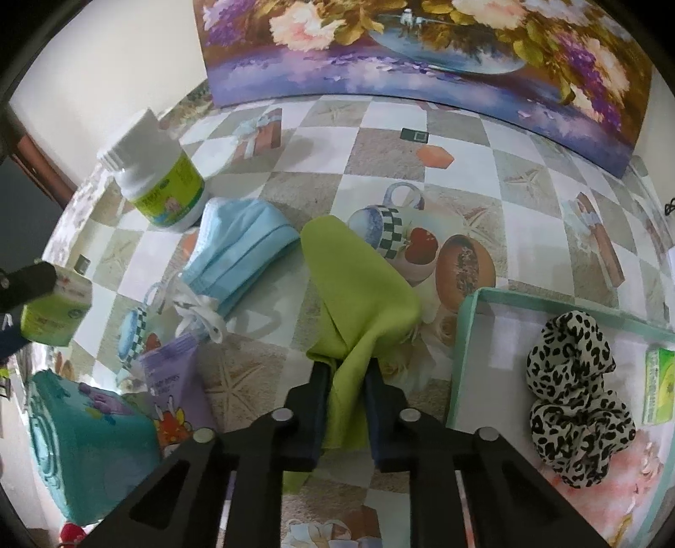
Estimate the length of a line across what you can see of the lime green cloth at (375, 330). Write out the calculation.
Physical size ≈ 4.8 cm
Opposite edges: (318, 333), (415, 328)
Size in the image = sqrt((415 - 318)^2 + (333 - 328)^2) = 97 px
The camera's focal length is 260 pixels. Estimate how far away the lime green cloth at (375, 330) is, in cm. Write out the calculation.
Distance from the camera = focal length * physical size / size in the image = 260 * 4.8 / 97 = 12.9 cm
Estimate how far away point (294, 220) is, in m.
0.175
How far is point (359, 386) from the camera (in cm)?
10.6
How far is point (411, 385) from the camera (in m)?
0.129
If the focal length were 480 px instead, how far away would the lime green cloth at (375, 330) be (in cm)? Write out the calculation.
Distance from the camera = focal length * physical size / size in the image = 480 * 4.8 / 97 = 23.8 cm
